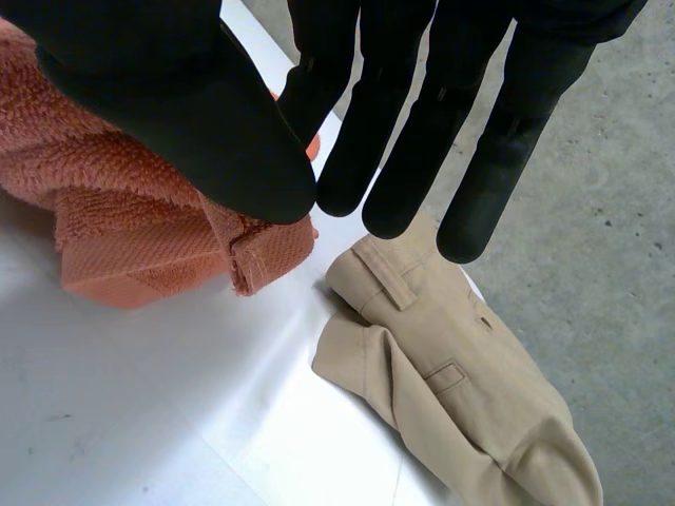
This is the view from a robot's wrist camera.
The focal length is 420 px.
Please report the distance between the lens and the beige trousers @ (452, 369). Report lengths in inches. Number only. 9.9
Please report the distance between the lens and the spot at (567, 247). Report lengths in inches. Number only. 24.7
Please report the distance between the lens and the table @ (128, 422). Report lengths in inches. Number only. 6.4
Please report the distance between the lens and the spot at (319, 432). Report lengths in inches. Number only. 9.1
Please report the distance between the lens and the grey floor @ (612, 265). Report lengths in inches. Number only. 24.3
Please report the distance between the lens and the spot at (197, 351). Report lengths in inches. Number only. 8.1
